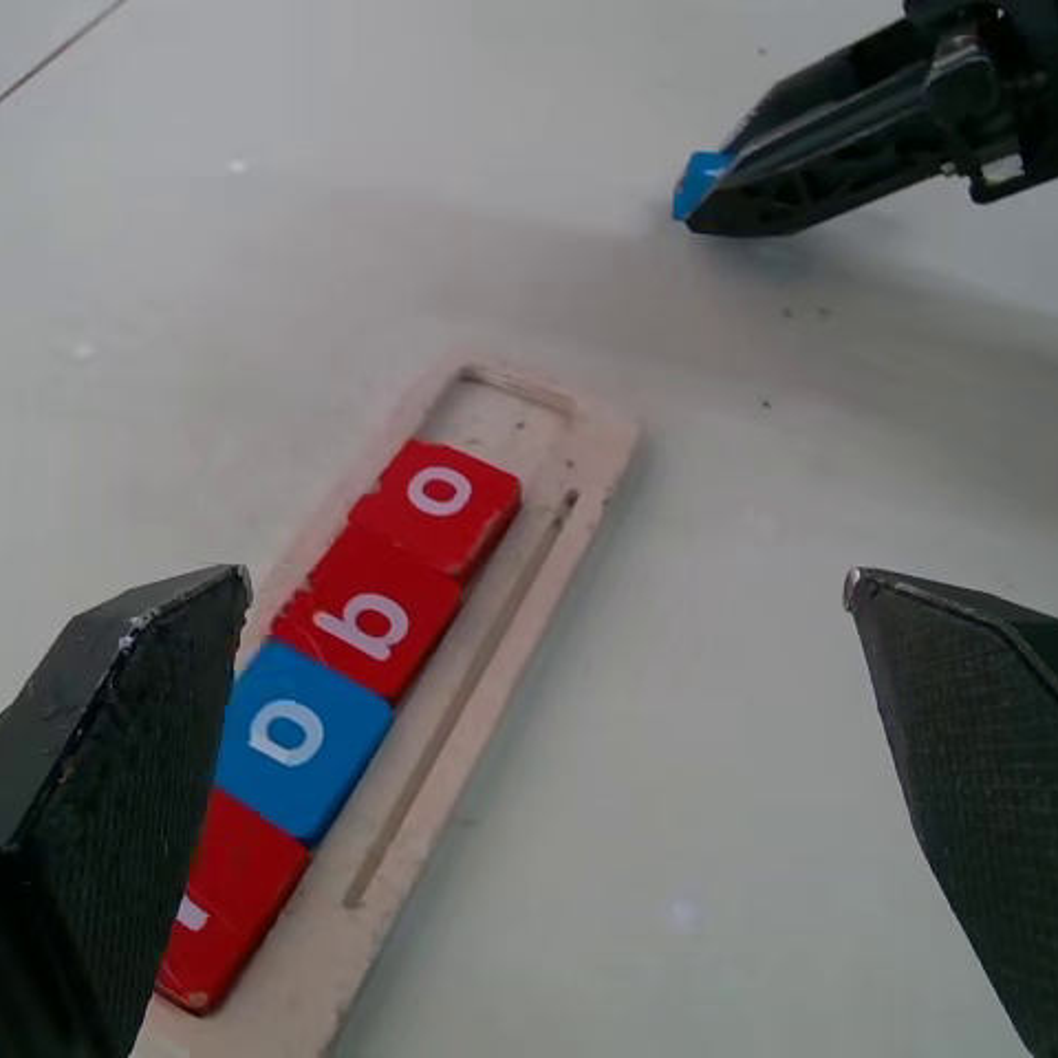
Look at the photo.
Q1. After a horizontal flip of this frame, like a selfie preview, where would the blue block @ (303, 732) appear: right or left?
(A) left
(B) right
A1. B

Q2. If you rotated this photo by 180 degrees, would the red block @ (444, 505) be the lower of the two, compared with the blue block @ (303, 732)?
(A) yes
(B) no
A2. A

